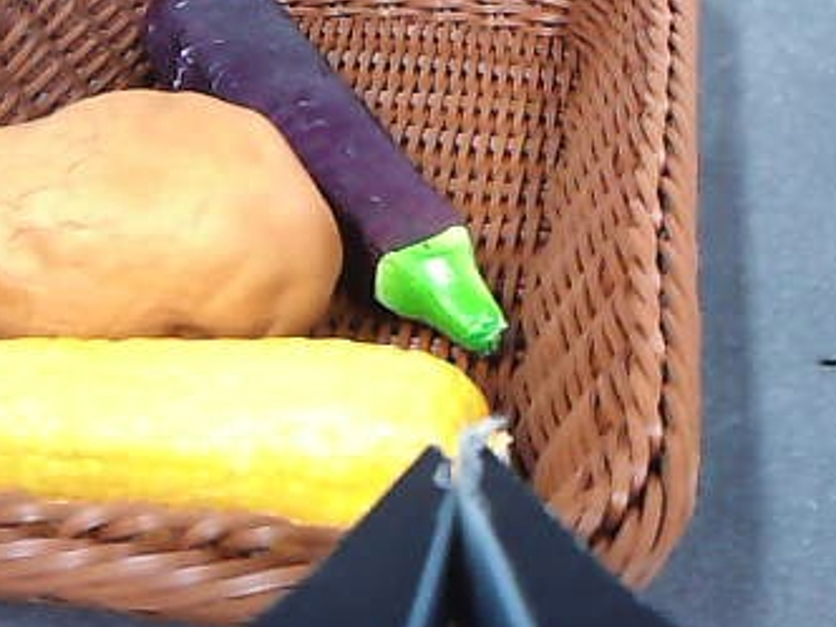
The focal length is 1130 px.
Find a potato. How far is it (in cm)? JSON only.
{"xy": [129, 215], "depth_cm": 23.3}
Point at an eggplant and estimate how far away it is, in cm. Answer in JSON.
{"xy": [217, 39], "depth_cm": 31.1}
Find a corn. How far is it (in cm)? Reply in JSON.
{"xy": [295, 429], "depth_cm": 21.0}
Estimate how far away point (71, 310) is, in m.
0.233
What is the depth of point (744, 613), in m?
0.235
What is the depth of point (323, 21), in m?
0.400
